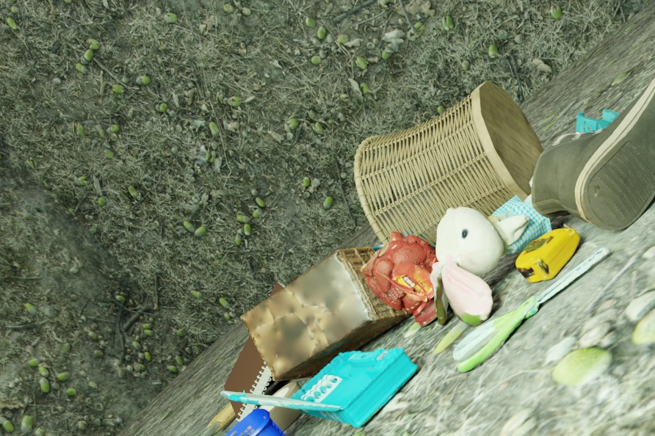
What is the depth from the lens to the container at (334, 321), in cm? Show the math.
Edge pixels: (246, 327), (374, 253)
True size across the view: about 20.3 cm
Size in pixels = sqrt((374 - 246)^2 + (327 - 253)^2) = 148 px
Focal length: about 670 px
Distance = focal length * true size / size in pixels = 670 * 20.3 / 148 = 91.9 cm
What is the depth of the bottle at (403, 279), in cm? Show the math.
Edge pixels: (420, 237), (420, 325)
True size across the view: about 10.8 cm
Size in pixels = 325 - 237 = 88 px
Distance = focal length * true size / size in pixels = 670 * 10.8 / 88 = 82.2 cm
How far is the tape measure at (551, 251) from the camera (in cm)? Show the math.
Edge pixels: (524, 277), (573, 228)
True size across the view: about 7.0 cm
Size in pixels = sqrt((573 - 524)^2 + (277 - 228)^2) = 69 px
Distance = focal length * true size / size in pixels = 670 * 7.0 / 69 = 68.0 cm
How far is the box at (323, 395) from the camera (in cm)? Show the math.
Edge pixels: (239, 402), (403, 349)
True size across the view: about 19.5 cm
Size in pixels = sqrt((403 - 239)^2 + (402 - 349)^2) = 172 px
Distance = focal length * true size / size in pixels = 670 * 19.5 / 172 = 76.0 cm
